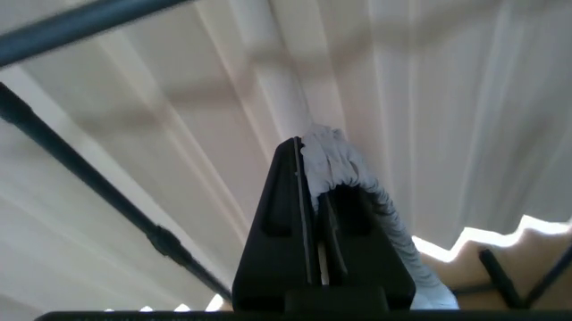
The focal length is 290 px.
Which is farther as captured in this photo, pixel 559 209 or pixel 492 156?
pixel 559 209

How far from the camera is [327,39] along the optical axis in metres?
0.528

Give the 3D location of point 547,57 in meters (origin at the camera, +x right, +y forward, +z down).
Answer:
(0.542, 0.591, -0.211)

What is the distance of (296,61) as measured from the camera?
54.4 cm

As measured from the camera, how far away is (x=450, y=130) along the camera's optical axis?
0.683 metres

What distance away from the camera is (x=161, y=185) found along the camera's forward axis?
2.277 ft

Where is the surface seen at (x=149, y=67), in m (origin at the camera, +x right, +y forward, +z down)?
(-0.217, 0.472, -0.152)

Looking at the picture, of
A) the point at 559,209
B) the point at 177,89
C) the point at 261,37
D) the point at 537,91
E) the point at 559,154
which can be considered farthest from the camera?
the point at 559,209

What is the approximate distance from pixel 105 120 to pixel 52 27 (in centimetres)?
27.7

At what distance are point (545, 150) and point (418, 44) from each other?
0.527 m

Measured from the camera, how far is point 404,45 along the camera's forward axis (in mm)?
541

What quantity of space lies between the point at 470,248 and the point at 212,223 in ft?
3.082

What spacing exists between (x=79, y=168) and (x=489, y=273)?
1222 millimetres

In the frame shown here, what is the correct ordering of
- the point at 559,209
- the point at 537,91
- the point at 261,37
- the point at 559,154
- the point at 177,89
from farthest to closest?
the point at 559,209
the point at 559,154
the point at 537,91
the point at 177,89
the point at 261,37

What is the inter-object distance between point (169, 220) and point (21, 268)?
56.5 centimetres

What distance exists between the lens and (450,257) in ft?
3.516

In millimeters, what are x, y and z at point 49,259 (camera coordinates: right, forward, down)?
(-705, 873, 303)

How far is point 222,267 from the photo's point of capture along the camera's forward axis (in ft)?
3.207

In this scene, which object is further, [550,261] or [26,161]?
[550,261]

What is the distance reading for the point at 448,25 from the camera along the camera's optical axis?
1.694ft

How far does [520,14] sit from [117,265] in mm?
1205

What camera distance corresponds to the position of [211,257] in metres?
0.917

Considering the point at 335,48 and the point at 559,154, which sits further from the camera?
the point at 559,154
